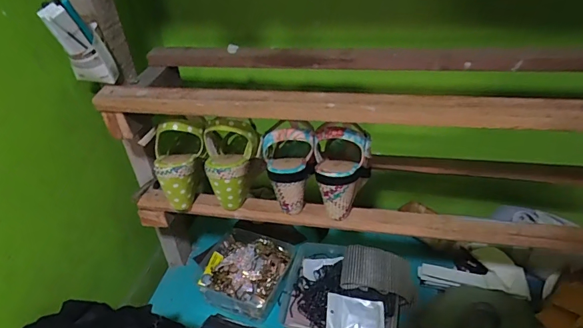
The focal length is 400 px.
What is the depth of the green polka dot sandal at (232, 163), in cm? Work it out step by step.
Endpoints: (232, 117), (232, 211)
Physical size ≈ 14.4 cm
Size in the image = 211 − 117 = 94 px
Depth = focal length × physical size / size in the image = 400 × 14.4 / 94 = 61.3 cm
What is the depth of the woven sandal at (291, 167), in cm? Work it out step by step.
Endpoints: (287, 120), (289, 214)
Physical size ≈ 14.1 cm
Size in the image = √((289 − 287)² + (214 − 120)²) = 94 px
Depth = focal length × physical size / size in the image = 400 × 14.1 / 94 = 60.0 cm
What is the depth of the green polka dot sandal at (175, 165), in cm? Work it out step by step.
Endpoints: (182, 119), (176, 211)
Physical size ≈ 14.3 cm
Size in the image = √((182 − 176)² + (211 − 119)²) = 92 px
Depth = focal length × physical size / size in the image = 400 × 14.3 / 92 = 62.2 cm
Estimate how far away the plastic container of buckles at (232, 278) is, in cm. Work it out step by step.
Endpoints: (201, 262), (281, 290)
Physical size ≈ 16.7 cm
Size in the image = √((281 − 201)² + (290 − 262)²) = 85 px
Depth = focal length × physical size / size in the image = 400 × 16.7 / 85 = 78.6 cm
